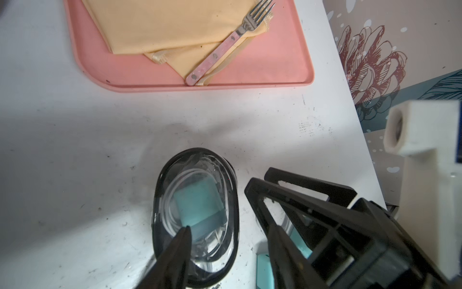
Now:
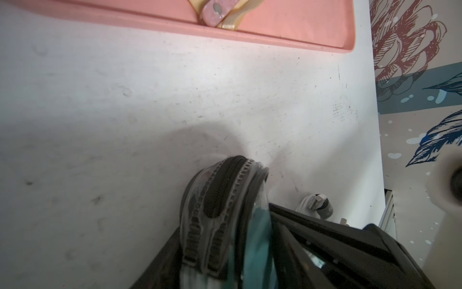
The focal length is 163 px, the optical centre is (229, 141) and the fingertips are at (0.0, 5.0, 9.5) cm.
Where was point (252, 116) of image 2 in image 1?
[221, 131]
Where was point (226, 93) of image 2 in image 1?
[202, 118]
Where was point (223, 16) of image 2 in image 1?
[197, 79]
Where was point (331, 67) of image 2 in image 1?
[295, 96]
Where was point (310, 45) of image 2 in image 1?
[266, 85]
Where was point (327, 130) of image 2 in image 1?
[293, 142]
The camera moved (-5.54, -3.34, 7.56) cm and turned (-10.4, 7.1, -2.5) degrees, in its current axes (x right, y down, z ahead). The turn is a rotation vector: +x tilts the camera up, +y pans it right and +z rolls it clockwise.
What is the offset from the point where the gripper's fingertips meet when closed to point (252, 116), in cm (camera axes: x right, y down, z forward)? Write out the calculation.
In image 1: (221, 131)
Lens distortion: small
Corrected for the turn = (221, 131) rotated by (10.4, -7.1, 2.5) degrees = (201, 99)
Parallax in x = 201 - 252 = -51 px
Pixels from centre = 201 - 229 = -28 px
Depth = (focal length * move right - pixels from centre * move ahead) / parallax = (163 * (-5.54) - (-28) * 7.56) / (-51) = (-903.02 - (-211.68)) / (-51) = -691.34 / (-51) = 13.6 cm
Right of the camera ~ 1.9 cm
Down from the camera ~ -1.9 cm
Offset = (right, down, depth) - fingertips = (1.9, -1.9, 13.6) - (0.0, 5.0, 9.5) = (1.9, -6.9, 4.1) cm
If I closed now, would that point be between the fingertips? no
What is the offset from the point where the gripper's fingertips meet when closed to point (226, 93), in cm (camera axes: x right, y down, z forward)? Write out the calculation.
In image 1: (202, 118)
Lens distortion: small
Corrected for the turn = (202, 118) rotated by (10.4, -7.1, 2.5) degrees = (181, 84)
Parallax in x = 181 - 226 = -45 px
Pixels from centre = 181 - 229 = -48 px
Depth = (focal length * move right - pixels from centre * move ahead) / parallax = (163 * (-5.54) - (-48) * 7.56) / (-45) = (-903.02 - (-362.88)) / (-45) = -540.14 / (-45) = 12.0 cm
Right of the camera ~ -0.3 cm
Down from the camera ~ -3.3 cm
Offset = (right, down, depth) - fingertips = (-0.3, -3.3, 12.0) - (0.0, 5.0, 9.5) = (-0.3, -8.3, 2.5) cm
If I closed now, would that point be between the fingertips? no
